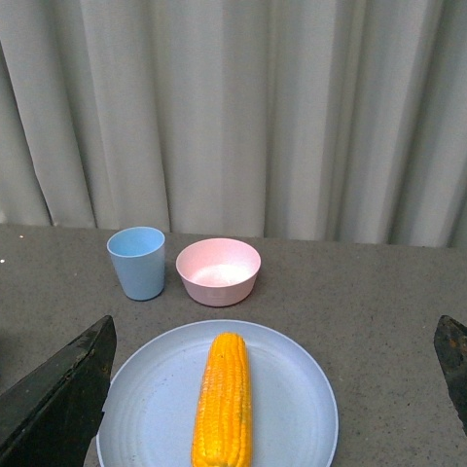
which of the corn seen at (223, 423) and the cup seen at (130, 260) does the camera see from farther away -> the cup
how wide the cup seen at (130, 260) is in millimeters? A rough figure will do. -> 67 millimeters
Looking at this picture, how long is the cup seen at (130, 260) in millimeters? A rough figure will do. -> 106 millimeters
